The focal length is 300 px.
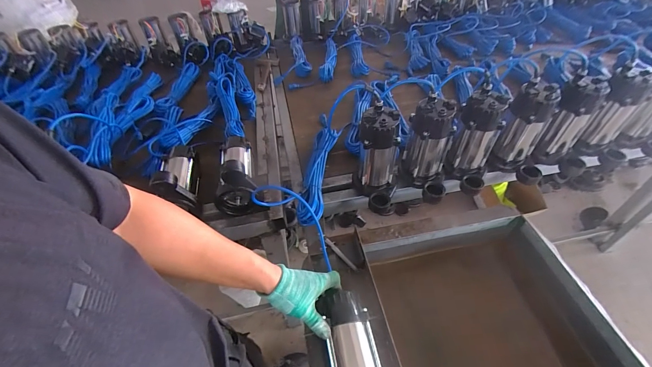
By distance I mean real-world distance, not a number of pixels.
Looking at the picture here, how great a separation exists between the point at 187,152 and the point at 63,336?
0.71 metres

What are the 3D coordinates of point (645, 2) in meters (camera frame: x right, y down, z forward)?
(1.549, -0.876, 1.438)

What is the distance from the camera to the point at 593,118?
76.3 cm

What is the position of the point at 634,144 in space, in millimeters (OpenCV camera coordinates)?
(892, -114, 857)

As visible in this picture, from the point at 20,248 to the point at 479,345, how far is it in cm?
83.2

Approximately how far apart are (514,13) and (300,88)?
1136 mm

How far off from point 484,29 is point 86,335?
1631 mm

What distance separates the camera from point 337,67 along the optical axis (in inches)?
51.11

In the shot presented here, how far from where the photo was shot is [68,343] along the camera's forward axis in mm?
189

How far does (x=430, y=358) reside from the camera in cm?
71.4

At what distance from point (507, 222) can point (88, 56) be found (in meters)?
1.65

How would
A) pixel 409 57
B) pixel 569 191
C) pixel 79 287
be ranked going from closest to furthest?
pixel 79 287 → pixel 409 57 → pixel 569 191

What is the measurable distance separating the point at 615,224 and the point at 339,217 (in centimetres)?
128.7

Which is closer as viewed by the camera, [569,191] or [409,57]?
[409,57]

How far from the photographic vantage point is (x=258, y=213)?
0.78 meters

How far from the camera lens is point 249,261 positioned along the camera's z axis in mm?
452

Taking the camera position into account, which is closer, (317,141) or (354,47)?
(317,141)

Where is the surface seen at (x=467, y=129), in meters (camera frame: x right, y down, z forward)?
(0.346, -0.133, 0.726)

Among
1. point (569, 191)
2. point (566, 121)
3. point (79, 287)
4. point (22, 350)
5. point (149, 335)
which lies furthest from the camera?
point (569, 191)

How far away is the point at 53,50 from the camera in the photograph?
1249 millimetres

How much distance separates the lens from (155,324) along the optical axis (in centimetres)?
26.8

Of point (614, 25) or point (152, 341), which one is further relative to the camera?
point (614, 25)

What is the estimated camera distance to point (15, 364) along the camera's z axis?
0.523 feet
